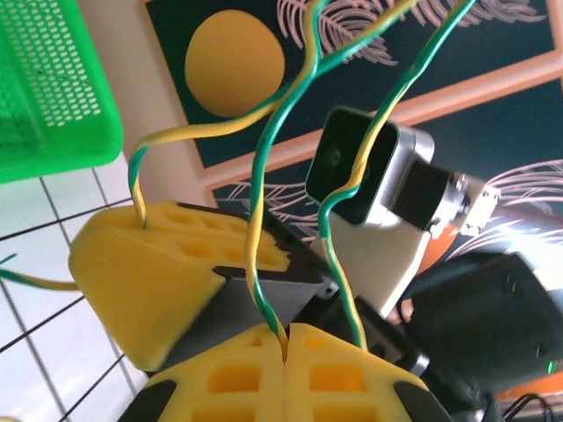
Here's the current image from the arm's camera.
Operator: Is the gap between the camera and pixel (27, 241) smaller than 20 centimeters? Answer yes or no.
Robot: no
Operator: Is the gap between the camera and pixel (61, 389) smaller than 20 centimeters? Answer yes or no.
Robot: no
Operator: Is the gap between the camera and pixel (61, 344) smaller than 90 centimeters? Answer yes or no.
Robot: yes
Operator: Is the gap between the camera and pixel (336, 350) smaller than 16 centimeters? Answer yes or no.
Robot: yes
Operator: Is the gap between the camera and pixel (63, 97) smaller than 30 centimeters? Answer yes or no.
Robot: no
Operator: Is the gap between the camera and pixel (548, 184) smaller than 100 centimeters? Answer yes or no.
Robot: yes
